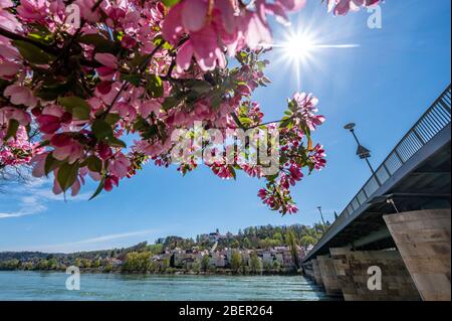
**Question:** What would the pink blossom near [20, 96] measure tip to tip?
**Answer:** It comes to about 4.0cm.

